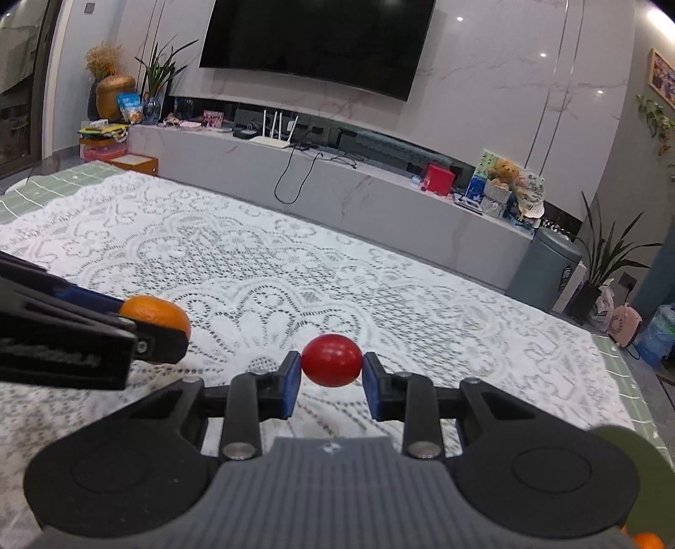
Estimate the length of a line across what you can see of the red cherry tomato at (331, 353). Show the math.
Real span ≈ 2.5 cm
Edge pixels: (331, 334), (331, 386)
Span in the image = 386 - 334 = 52 px
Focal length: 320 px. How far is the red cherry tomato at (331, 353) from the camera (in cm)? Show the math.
Distance from the camera = focal length * real span / span in the image = 320 * 2.5 / 52 = 15.4 cm
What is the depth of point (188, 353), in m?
0.215
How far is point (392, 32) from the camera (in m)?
1.151
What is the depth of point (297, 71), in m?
1.365
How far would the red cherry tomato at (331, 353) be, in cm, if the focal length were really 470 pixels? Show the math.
Distance from the camera = focal length * real span / span in the image = 470 * 2.5 / 52 = 22.6 cm
